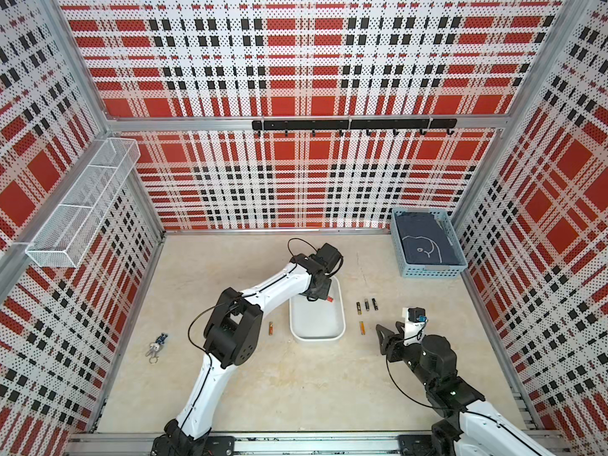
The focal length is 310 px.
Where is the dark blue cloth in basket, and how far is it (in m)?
(424, 240), 1.085 m
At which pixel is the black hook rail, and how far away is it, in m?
(450, 124), 0.903 m
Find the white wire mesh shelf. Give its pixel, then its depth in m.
(62, 242), 0.693 m
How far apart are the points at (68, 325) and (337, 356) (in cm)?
72.2
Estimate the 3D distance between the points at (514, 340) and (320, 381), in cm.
60.7
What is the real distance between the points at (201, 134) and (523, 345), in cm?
115.4
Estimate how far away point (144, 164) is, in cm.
104.3
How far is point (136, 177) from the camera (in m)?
1.060
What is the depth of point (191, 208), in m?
1.205
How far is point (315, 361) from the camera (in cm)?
90.1
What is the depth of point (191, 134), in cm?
95.8
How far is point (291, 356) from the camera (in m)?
0.914
